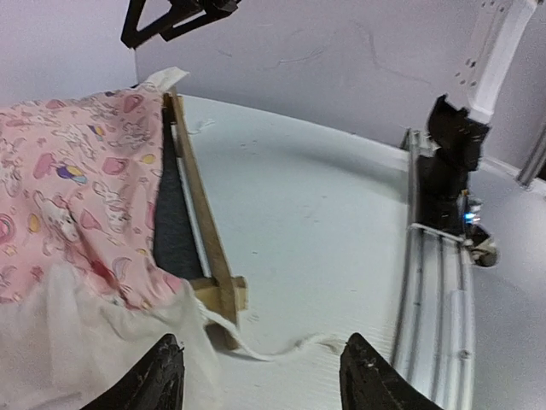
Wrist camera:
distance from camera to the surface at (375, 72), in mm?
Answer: 518 millimetres
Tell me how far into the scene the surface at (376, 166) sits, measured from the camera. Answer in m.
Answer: 0.49 metres
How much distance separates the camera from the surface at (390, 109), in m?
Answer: 0.55 metres
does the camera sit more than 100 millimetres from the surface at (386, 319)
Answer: yes
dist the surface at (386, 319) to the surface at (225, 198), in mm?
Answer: 257 millimetres
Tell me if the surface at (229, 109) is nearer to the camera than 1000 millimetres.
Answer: yes
